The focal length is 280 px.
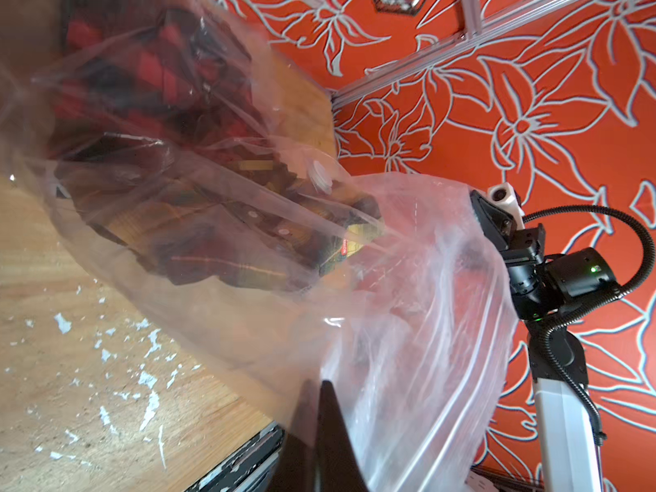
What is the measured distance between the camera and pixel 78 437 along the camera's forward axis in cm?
27.6

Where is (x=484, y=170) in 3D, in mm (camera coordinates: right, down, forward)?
(385, -176, 699)

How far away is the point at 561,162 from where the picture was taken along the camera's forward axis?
0.620 m

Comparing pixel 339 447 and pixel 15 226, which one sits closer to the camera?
pixel 339 447

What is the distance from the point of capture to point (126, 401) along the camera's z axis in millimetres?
314

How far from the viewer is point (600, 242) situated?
0.595 m

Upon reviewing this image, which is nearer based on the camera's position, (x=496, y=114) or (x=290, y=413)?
(x=290, y=413)

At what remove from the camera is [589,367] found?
60.8 centimetres

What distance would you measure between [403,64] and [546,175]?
451 millimetres

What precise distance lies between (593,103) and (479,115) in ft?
0.677

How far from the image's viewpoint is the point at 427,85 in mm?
763

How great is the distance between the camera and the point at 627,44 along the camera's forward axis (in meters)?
0.562

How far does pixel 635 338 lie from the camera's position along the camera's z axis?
0.571m

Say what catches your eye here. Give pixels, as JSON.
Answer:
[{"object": "white valve cap", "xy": [321, 177]}, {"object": "folded shirt", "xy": [183, 238]}]

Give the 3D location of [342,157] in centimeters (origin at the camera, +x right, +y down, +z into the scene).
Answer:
(4.7, -27.7, 91.2)

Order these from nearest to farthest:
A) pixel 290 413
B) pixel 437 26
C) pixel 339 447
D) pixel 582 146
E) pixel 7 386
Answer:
1. pixel 339 447
2. pixel 290 413
3. pixel 7 386
4. pixel 582 146
5. pixel 437 26

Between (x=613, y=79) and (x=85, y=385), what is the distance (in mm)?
991

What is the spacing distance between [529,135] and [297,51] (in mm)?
585
